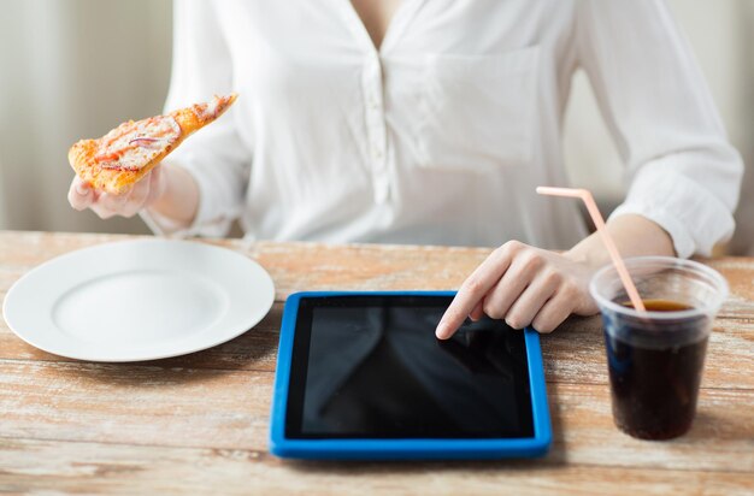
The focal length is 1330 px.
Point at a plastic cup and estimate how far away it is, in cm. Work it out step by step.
Position in the image: (657, 341)
Edge pixels: (649, 437), (664, 257)
Size in pixels = √((664 − 649)² + (437 − 257)²) = 181 px
Physical size ≈ 12.6 cm
Distance from the camera = focal length × physical size ÷ size in pixels = 1330 × 12.6 ÷ 181 = 92.6 cm
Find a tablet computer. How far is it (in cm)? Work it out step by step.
Position in the image: (402, 383)
Edge pixels: (277, 368), (545, 397)
Size in pixels = √((545 − 277)² + (397 − 368)²) = 270 px
Physical size ≈ 20.1 cm
Distance from the camera = focal length × physical size ÷ size in pixels = 1330 × 20.1 ÷ 270 = 99.0 cm
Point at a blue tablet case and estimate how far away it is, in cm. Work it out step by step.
Position in the image: (410, 443)
Edge pixels: (275, 395), (549, 429)
Size in pixels = √((549 − 275)² + (429 − 395)²) = 276 px
Physical size ≈ 19.3 cm
Distance from the camera = focal length × physical size ÷ size in pixels = 1330 × 19.3 ÷ 276 = 93.0 cm
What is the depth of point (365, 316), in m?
1.093
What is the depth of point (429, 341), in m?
1.056
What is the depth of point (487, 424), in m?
0.952
